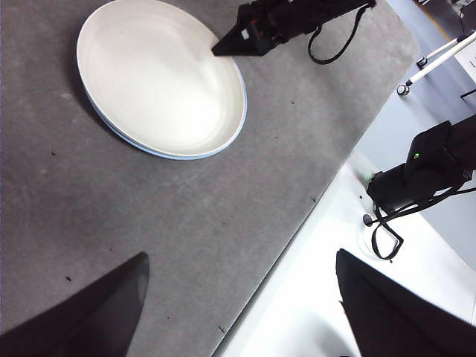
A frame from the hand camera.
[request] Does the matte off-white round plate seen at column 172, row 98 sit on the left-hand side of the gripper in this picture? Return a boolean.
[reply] True
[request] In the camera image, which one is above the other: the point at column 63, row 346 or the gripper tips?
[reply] The gripper tips
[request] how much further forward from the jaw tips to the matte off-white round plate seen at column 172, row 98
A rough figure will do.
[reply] Approximately 33 centimetres
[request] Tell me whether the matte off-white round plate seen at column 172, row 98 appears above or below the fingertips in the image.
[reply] Above
